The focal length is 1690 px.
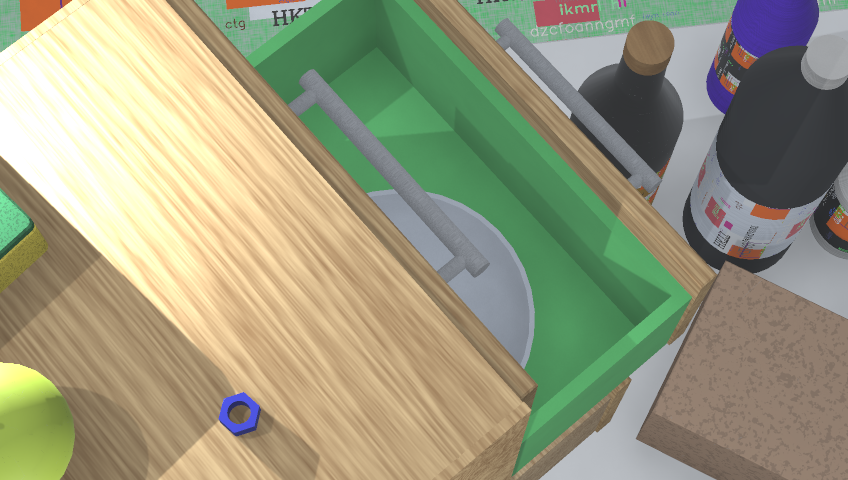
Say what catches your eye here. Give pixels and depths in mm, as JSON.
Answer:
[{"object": "bottle", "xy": [772, 156], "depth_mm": 1092}]

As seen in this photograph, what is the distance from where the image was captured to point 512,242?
1038 mm

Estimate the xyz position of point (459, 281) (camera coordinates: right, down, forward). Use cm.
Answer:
(2.1, 2.5, 102.0)

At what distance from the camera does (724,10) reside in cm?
209.0

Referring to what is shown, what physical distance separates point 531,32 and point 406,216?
1103 millimetres

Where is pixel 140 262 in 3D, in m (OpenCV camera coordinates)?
(-0.128, 0.010, 0.762)

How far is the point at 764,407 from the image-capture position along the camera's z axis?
118.1 centimetres

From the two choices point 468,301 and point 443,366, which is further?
point 468,301

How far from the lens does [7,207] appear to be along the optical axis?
732mm

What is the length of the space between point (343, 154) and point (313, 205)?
11.27 inches

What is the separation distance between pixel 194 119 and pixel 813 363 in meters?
0.576

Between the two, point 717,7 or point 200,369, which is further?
point 717,7

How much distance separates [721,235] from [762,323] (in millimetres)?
83

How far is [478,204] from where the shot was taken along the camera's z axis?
104.5 centimetres

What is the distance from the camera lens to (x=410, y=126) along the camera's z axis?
3.482ft

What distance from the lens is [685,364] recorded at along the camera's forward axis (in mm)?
1191

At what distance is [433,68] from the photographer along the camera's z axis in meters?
1.009

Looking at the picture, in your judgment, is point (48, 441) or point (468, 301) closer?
point (48, 441)
